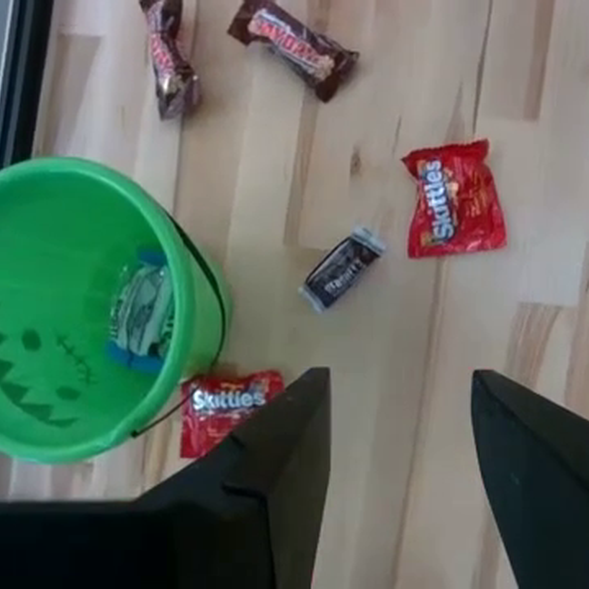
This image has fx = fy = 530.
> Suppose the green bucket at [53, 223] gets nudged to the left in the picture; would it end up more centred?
No.
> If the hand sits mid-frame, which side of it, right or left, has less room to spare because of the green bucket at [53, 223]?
Left.
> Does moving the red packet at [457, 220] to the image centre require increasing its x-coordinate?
No.
